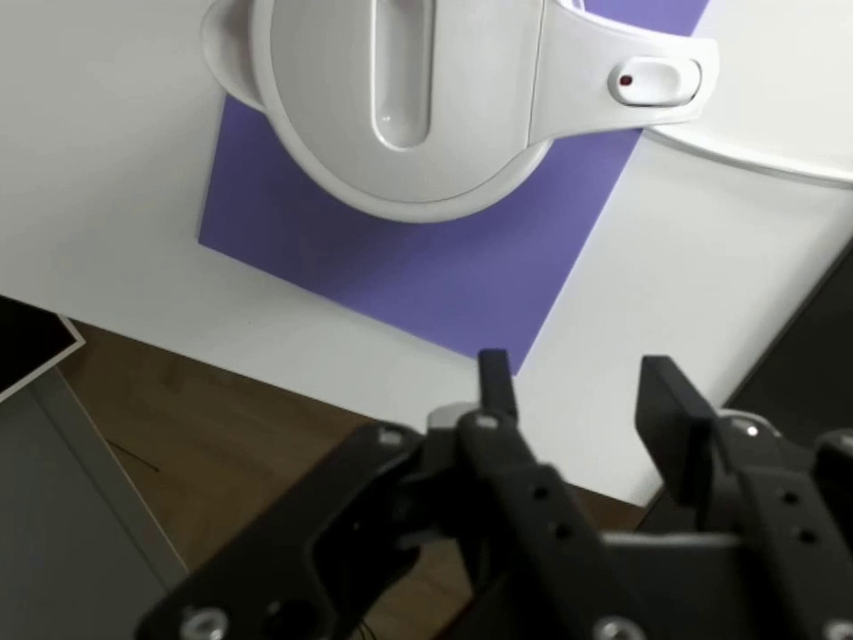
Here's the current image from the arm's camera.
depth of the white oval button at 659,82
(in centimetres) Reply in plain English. The white oval button at 659,82 sits 24.2 centimetres from the camera.
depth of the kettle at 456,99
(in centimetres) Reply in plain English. The kettle at 456,99 sits 24.2 centimetres from the camera.
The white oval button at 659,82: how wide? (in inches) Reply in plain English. The real-world width of the white oval button at 659,82 is close to 0.7 inches.
